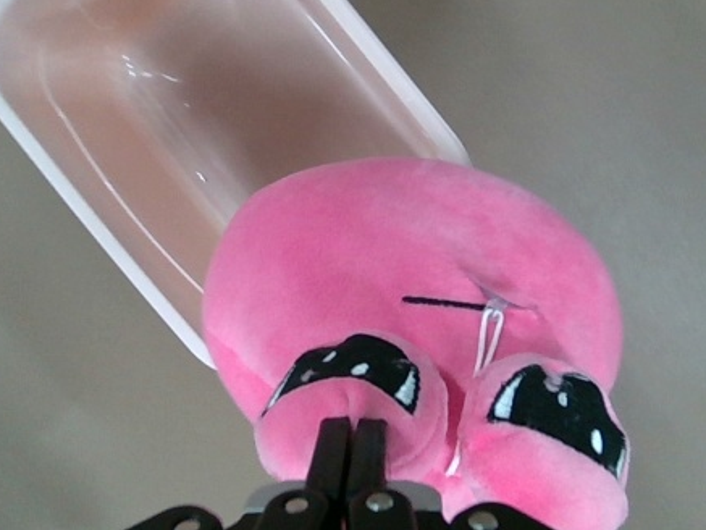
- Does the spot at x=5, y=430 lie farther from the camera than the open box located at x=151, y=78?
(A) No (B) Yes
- B
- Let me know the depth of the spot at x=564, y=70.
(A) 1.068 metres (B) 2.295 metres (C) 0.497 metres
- C
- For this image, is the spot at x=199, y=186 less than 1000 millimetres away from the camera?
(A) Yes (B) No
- A
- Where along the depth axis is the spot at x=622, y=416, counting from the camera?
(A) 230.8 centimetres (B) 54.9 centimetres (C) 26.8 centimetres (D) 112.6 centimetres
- B
